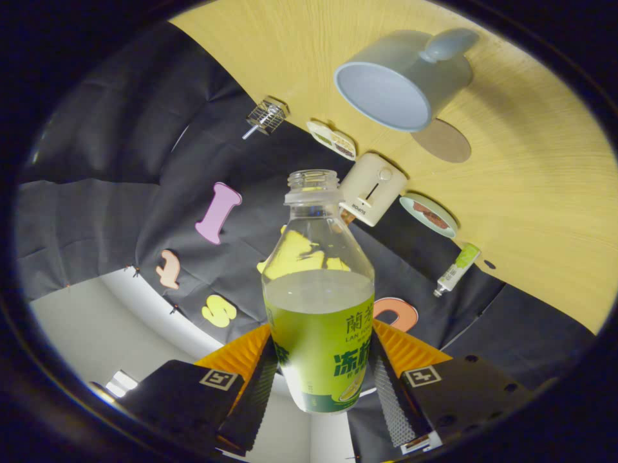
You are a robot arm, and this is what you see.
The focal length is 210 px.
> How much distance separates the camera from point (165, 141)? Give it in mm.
704 millimeters
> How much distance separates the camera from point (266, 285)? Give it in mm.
102 millimeters
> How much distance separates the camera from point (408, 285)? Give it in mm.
777 millimeters
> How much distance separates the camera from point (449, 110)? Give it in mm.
181 millimeters
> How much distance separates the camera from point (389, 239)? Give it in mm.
749 millimeters
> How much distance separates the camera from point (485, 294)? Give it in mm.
683 millimeters
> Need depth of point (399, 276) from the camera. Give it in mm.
777 millimeters
